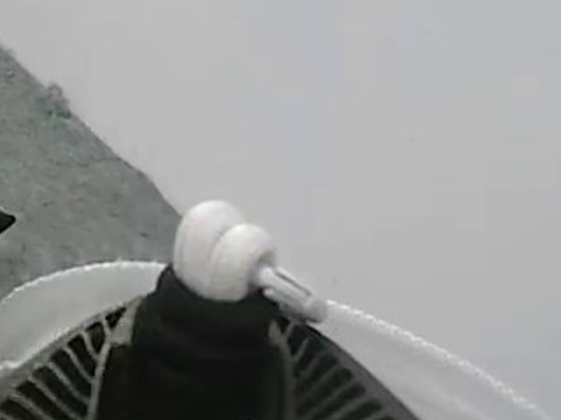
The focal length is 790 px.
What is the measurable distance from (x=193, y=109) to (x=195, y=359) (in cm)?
47.2

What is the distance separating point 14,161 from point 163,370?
40.6 cm

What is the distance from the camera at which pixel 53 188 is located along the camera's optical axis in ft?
1.618

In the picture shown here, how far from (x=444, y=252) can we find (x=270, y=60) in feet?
0.569

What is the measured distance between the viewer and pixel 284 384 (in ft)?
0.367

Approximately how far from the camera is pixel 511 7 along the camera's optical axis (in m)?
0.461

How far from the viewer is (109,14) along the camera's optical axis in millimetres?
594

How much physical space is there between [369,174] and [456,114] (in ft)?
0.230

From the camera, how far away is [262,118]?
552 millimetres

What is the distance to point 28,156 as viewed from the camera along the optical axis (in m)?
0.508

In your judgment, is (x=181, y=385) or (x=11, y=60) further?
(x=11, y=60)

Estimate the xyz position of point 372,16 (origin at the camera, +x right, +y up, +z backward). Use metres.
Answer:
(0.059, 0.124, -0.500)

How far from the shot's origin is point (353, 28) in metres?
0.507

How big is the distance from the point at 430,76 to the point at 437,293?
0.139 m

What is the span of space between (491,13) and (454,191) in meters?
0.110

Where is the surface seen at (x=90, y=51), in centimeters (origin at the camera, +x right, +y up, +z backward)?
(-15.0, 12.5, -61.1)

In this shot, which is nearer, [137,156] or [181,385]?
[181,385]

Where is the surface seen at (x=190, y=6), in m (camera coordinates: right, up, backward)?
(-0.065, 0.147, -0.560)

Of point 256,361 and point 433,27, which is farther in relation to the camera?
point 433,27

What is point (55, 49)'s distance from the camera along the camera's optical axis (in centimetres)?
62.6

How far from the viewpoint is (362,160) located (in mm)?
523
